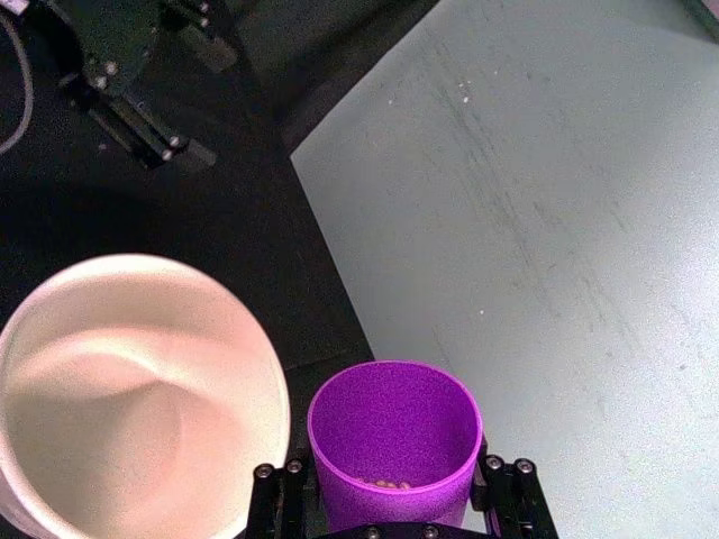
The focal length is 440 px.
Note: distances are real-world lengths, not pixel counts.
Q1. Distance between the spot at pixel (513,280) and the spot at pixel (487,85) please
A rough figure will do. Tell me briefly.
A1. Close to 32 cm.

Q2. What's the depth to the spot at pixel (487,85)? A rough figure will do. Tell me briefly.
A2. It's 72 cm away.

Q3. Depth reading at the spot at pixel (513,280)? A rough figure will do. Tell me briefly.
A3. 69 cm, roughly.

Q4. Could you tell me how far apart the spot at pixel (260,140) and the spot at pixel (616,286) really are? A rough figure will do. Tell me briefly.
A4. Roughly 52 cm.

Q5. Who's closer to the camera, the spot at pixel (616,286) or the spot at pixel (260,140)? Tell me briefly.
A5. the spot at pixel (260,140)

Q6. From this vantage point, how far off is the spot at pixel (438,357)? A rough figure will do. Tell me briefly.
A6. The depth is 75 cm.

